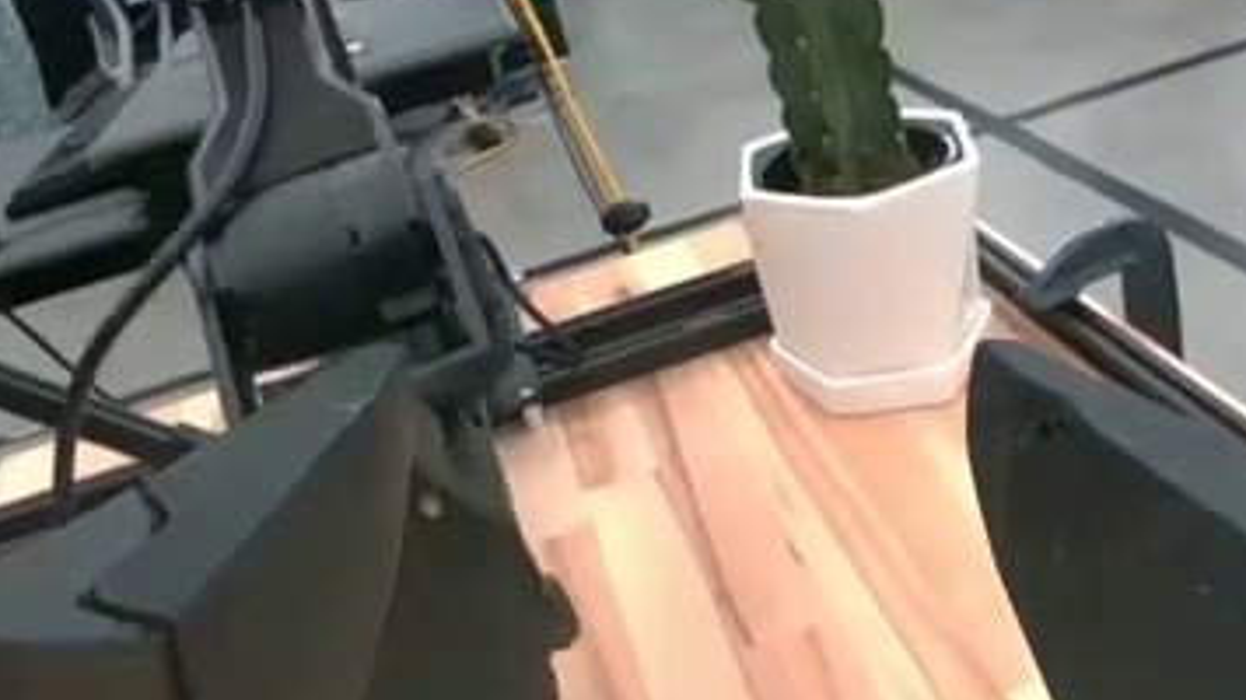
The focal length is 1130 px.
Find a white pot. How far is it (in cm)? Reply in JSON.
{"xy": [866, 260], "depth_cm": 60.3}
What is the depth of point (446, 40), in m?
1.187
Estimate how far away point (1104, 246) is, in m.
0.674
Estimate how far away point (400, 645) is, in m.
0.275
